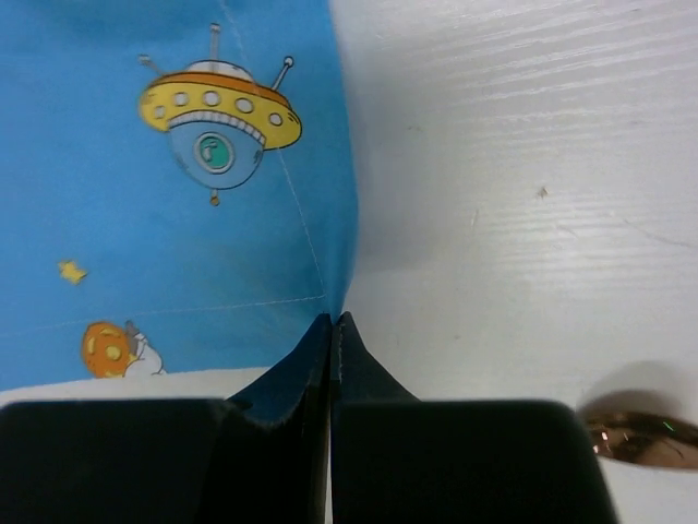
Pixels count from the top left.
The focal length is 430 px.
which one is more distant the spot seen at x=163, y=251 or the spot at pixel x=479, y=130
The spot seen at x=163, y=251.
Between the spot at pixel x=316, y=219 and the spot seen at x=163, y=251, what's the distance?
0.062 metres.
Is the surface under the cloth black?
No, it is white.
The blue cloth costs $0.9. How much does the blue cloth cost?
The blue cloth costs $0.9.
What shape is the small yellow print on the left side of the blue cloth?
star
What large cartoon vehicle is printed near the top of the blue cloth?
a yellow flying saucer
